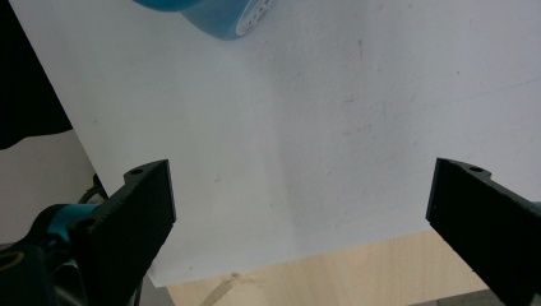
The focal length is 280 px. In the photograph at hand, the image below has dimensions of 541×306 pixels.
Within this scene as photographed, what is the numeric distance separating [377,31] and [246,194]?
6.71 inches

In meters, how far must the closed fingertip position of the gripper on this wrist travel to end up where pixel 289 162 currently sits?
0.130

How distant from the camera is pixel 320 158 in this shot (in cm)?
24.1

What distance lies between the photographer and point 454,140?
0.238 meters

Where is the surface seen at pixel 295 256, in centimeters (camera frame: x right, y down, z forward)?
(2.5, 10.4, 27.6)

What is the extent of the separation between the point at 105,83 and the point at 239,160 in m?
0.122

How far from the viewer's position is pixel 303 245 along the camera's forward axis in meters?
0.271

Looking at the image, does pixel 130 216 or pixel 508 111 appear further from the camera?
pixel 508 111

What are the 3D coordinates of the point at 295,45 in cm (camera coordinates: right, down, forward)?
(1.9, -8.2, 21.1)

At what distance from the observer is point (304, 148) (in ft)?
0.780

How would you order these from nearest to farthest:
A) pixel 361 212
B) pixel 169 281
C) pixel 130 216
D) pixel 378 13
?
pixel 130 216, pixel 378 13, pixel 361 212, pixel 169 281

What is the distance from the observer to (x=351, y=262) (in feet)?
0.967

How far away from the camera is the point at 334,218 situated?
0.858ft

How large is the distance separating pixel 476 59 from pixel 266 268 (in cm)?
27.0

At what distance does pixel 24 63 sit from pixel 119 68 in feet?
0.238

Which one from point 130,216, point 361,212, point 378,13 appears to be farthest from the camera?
point 361,212

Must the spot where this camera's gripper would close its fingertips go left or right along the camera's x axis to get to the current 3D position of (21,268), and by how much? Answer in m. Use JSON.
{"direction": "left", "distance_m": 0.057}

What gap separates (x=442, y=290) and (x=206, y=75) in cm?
34.2

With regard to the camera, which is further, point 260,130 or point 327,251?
point 327,251

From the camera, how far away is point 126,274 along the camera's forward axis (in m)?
0.071

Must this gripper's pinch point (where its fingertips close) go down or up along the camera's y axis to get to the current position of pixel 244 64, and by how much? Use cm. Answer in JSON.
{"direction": "up", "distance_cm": 7.5}

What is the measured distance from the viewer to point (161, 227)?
0.295 ft

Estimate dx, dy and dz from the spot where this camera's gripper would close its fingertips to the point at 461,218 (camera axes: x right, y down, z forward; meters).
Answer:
(0.048, 0.013, -0.030)

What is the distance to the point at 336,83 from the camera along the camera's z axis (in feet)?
0.723

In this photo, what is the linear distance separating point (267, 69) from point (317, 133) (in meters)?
0.066

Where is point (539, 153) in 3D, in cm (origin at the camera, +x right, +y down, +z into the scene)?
(23.8, 0.1, 24.4)

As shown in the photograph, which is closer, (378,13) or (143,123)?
(378,13)
